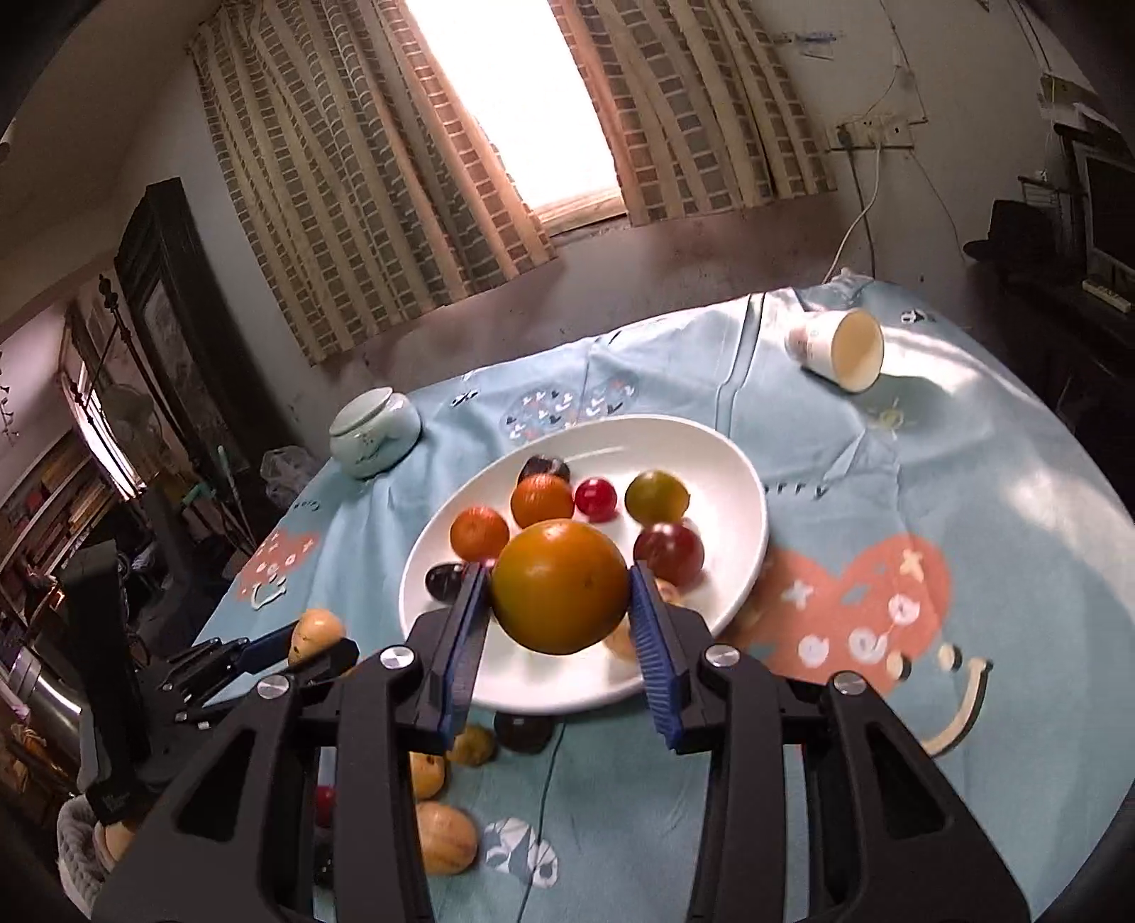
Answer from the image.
**Question:** Which horizontal direction does the paper cup take toward the white plate near [518, 681] in this image, right or left?
**Answer:** Left.

**Question:** The orange fruit near [561, 584] is the target. Does the white plate near [518, 681] need to go farther from the camera or closer to it to reach it? Answer with one word.
**Answer:** Closer.

**Question:** Would a 60 millimetres gap between the fingers be wide enough for the orange fruit near [561, 584]?
**Answer:** Yes.

